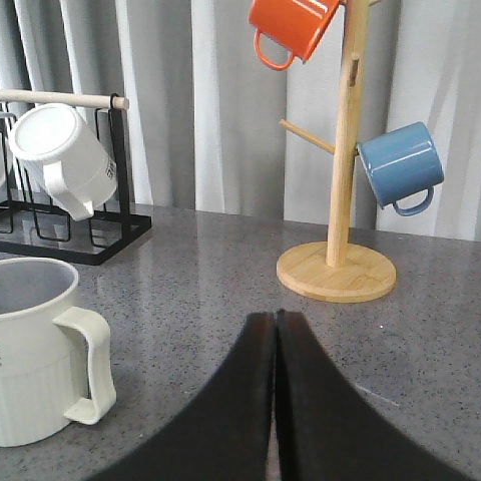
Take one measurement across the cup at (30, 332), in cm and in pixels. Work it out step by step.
True span ≈ 12.1 cm
Edges: (24, 257), (39, 439)
Span in pixels = √((39 - 24)² + (439 - 257)²) = 183 px
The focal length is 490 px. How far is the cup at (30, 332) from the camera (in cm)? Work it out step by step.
Distance = focal length × true span / span in pixels = 490 × 12.1 / 183 = 32.4 cm
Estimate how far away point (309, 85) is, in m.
0.640
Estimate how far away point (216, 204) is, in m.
0.740
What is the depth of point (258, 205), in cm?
75.5
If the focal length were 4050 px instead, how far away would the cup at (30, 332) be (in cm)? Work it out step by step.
Distance = focal length × true span / span in pixels = 4050 × 12.1 / 183 = 267.8 cm
